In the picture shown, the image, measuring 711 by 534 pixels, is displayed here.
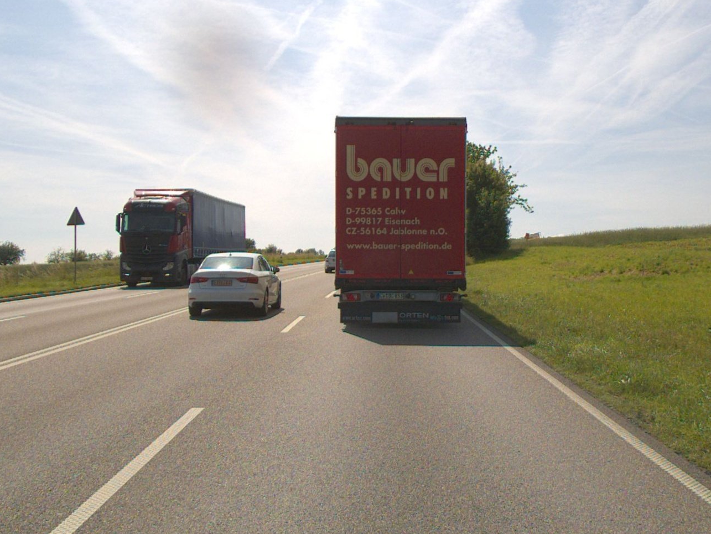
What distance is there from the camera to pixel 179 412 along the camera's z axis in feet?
27.6

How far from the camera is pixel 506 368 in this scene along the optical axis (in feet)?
37.7

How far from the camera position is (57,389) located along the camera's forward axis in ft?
32.2

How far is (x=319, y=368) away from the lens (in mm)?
11507

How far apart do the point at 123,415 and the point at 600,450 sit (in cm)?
425

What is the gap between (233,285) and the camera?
18.6 meters

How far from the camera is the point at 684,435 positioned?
7.47m

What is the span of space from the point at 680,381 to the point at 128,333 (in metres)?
9.94

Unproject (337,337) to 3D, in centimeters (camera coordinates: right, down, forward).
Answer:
(-31, 117, 1561)

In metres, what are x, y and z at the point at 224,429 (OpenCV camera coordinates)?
(-1.10, 1.30, 7.62)

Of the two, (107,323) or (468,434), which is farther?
(107,323)

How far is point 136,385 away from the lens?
10.1 meters

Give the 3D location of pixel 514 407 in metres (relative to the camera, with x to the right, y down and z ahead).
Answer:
(1.55, 1.31, 8.71)

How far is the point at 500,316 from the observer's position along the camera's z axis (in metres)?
20.1

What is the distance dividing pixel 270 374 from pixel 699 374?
5023 mm

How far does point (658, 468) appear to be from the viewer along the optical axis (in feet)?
20.8

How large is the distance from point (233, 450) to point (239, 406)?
1.82 m

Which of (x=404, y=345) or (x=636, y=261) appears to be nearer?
(x=404, y=345)

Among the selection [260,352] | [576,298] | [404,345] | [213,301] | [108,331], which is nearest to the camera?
[260,352]

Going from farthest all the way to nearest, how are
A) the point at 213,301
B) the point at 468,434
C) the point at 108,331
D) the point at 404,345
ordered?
1. the point at 213,301
2. the point at 108,331
3. the point at 404,345
4. the point at 468,434

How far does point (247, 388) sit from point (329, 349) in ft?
12.2

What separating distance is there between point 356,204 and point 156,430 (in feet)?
32.1

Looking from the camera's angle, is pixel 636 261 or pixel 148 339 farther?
pixel 636 261
